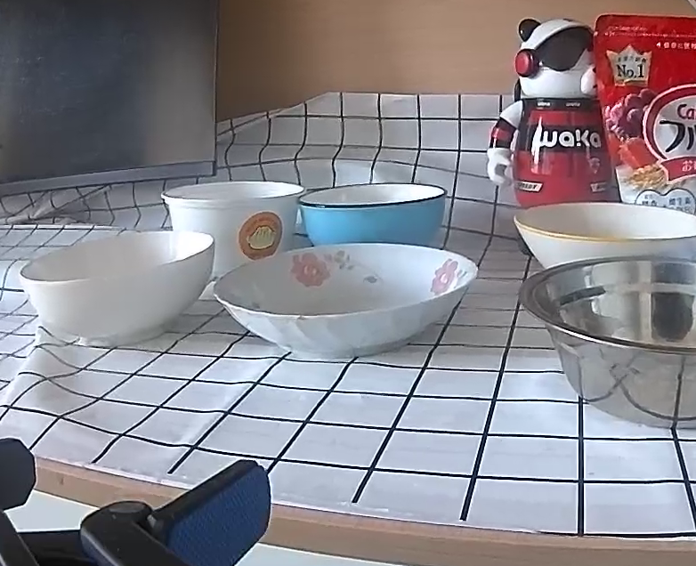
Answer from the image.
[request] I want to know how far the spot at pixel <20, 423> is from the camera.
[reply] 0.350 m
[request] Is a light-blue enamel bowl visible?
[reply] yes
[request] Find the depth of the red cereal bag.
[reply] 0.557 m
[request] Is the distance from the camera to the spot at pixel <352, 214> smaller than the distance from the camera to the spot at pixel <468, 175>?
[reply] yes
